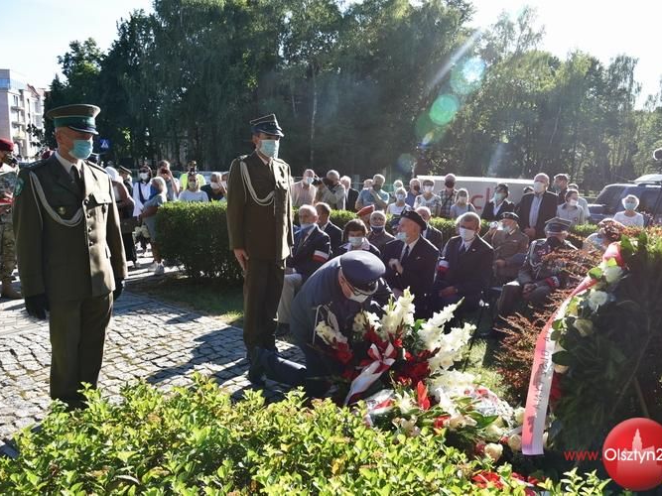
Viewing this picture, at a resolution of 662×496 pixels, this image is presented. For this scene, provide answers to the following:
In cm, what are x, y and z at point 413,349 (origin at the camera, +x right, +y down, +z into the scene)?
(59, 73, 366)

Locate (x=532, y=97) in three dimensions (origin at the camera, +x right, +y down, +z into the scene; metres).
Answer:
(15.01, -11.20, 37.62)

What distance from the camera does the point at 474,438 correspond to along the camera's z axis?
2826mm

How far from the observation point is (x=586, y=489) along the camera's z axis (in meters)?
1.73

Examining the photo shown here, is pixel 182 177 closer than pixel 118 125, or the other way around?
pixel 182 177

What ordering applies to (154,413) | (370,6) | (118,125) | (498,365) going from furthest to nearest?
(118,125)
(370,6)
(498,365)
(154,413)

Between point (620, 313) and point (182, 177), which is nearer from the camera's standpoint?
point (620, 313)

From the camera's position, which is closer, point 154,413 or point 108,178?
point 154,413

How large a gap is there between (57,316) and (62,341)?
18 cm

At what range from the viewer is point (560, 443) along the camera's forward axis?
273 cm

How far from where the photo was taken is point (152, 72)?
32.5 metres

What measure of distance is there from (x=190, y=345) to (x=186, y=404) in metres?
3.45

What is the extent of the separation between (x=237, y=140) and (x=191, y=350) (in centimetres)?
2894

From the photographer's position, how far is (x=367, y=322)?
3.79 meters

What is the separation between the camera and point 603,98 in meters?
47.4

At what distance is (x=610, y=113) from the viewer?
1855 inches

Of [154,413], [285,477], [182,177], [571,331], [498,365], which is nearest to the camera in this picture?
[285,477]

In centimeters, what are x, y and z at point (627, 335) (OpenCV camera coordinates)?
(153, 45, 260)

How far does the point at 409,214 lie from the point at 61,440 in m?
4.81

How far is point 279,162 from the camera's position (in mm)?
5279

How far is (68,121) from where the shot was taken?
358 centimetres

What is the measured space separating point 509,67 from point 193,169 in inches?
1070

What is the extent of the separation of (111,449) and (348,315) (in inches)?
88.3
